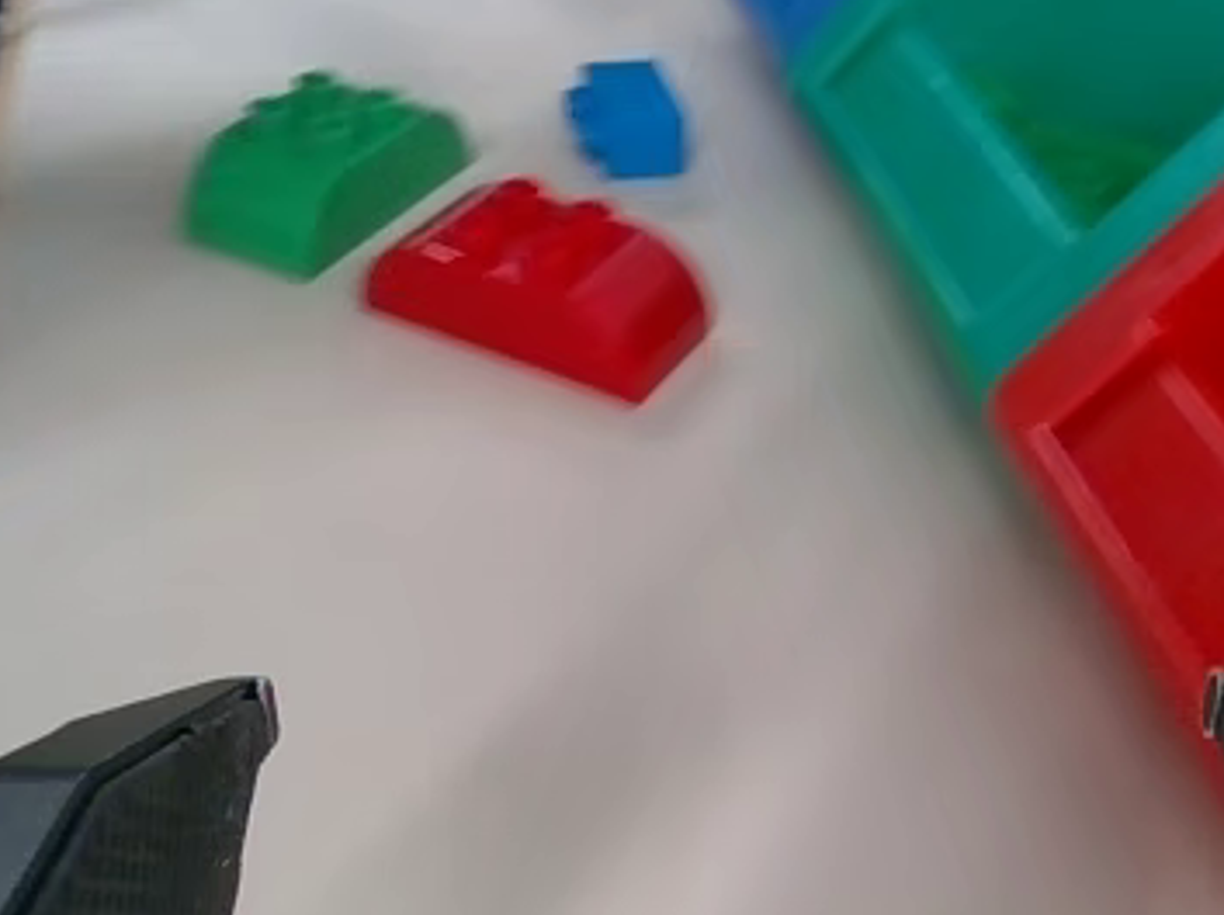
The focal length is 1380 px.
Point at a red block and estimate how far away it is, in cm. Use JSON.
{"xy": [553, 285], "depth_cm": 25.5}
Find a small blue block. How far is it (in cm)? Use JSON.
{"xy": [622, 112], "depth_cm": 31.6}
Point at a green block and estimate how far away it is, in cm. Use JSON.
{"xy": [324, 164], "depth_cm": 28.3}
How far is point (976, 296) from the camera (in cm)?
23.7
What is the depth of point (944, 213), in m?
0.250
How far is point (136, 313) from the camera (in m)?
0.273
